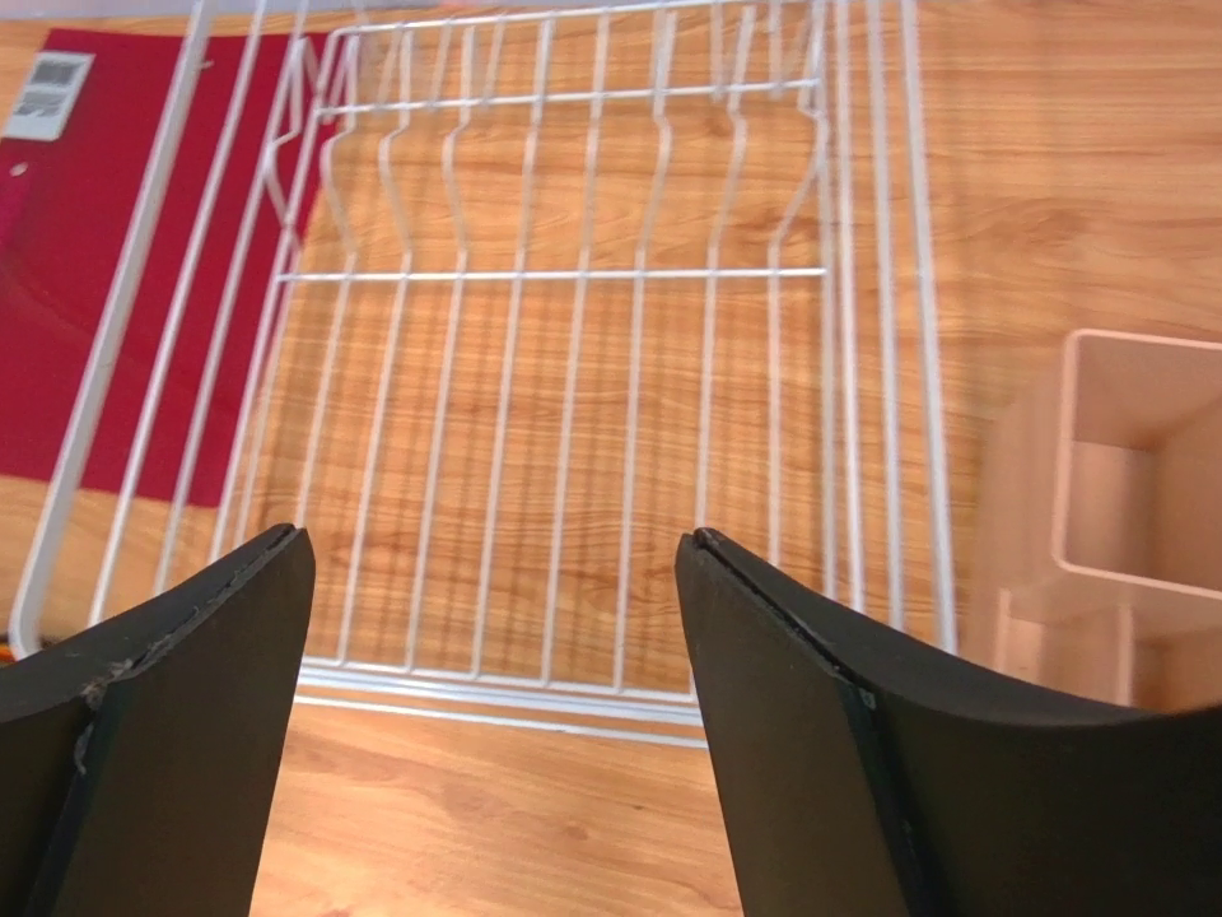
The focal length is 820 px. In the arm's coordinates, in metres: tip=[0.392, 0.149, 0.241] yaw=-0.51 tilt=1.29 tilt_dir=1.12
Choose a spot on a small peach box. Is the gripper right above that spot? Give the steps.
Small peach box: at (1170, 498)
Where the gripper would land: (602, 695)
Gap right in the image ≈ 0.224 m
Gap up in the image ≈ 0.066 m
Image right, in the arm's axes = (cos(yaw), sin(yaw)) = (cos(-0.51), sin(-0.51)) = (0.873, -0.488)
Image up, in the arm's axes = (-sin(yaw), cos(yaw)) = (0.488, 0.873)
Move = gap right × image right + gap up × image up = 0.224 × (0.873, -0.488) + 0.066 × (0.488, 0.873) = (0.228, -0.052) m
Goal = tip + move = (0.392, 0.149) + (0.228, -0.052) = (0.620, 0.097) m
Length of the move = √(0.228² + (-0.052)²) = 0.234 m
Lined up (within 0.02 m)? 0.234 ≥ 0.02, so no
